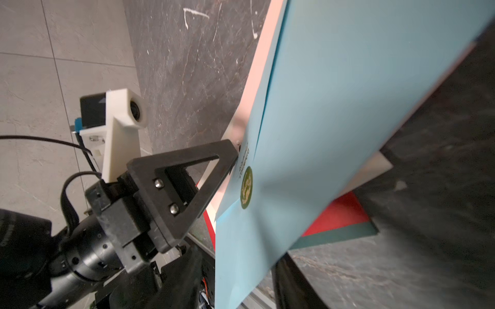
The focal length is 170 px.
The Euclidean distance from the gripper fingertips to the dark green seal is 4.8 cm.
